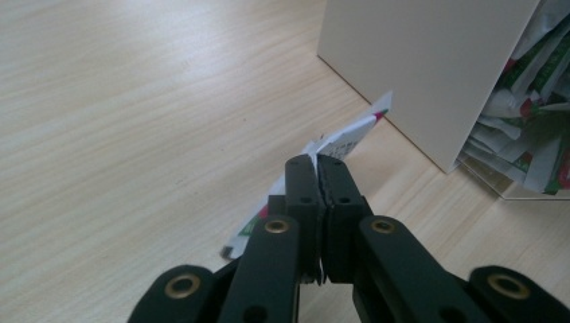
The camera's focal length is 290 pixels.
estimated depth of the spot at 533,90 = 13.2 centimeters
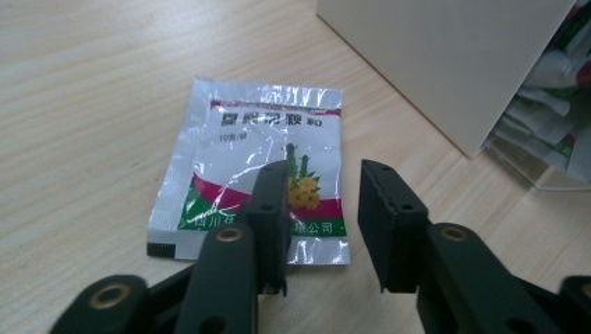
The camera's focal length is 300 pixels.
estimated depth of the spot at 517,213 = 13.9 centimeters
